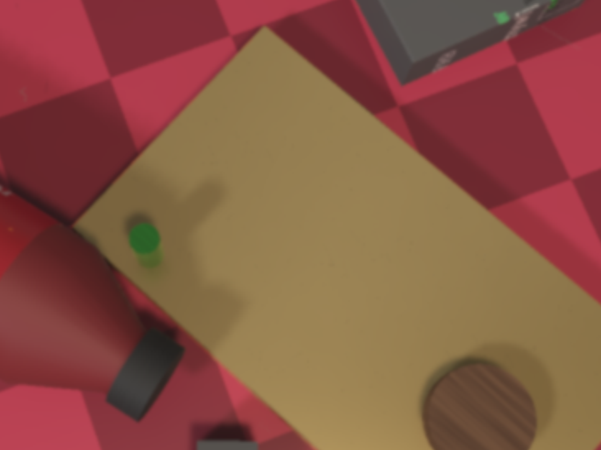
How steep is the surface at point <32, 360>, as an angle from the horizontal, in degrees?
50 deg.
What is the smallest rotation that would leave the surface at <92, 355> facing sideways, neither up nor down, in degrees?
59 deg.
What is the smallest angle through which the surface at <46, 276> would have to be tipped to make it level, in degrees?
17 deg.
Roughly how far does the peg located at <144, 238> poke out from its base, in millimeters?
25 mm.
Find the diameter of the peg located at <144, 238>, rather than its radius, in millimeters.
11 mm.
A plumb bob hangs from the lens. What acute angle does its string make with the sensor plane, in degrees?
76 deg.
